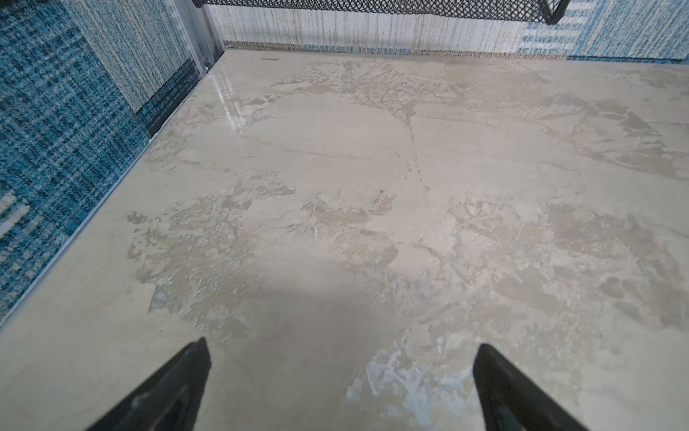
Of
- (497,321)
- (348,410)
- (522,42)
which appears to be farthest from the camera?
(522,42)

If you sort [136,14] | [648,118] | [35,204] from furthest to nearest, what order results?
[136,14]
[648,118]
[35,204]

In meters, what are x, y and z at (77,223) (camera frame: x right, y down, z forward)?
(-0.268, 0.007, 0.269)

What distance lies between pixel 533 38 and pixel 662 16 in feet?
0.43

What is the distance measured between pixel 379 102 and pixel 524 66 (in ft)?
0.62

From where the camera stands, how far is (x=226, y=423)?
145 millimetres

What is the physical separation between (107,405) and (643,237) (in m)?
0.35

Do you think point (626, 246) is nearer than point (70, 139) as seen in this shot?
Yes

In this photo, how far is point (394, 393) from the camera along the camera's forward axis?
15.1 centimetres

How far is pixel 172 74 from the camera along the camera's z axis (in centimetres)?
36.6

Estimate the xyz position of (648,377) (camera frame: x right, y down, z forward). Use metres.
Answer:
(0.161, 0.080, 0.153)

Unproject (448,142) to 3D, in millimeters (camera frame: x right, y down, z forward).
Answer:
(97, -65, 257)

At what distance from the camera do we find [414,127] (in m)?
0.27

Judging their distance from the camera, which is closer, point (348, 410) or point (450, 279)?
point (348, 410)

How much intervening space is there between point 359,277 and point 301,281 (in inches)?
1.54

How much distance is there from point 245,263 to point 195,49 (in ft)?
1.19

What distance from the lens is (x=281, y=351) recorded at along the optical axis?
0.16 m

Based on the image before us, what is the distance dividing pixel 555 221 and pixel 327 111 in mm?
223

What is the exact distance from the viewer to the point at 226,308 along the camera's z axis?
0.582ft

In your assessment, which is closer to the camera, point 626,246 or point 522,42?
point 626,246

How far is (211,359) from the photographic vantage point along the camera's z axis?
0.16 metres

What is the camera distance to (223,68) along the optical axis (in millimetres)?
346

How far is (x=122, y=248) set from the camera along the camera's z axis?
0.667 ft
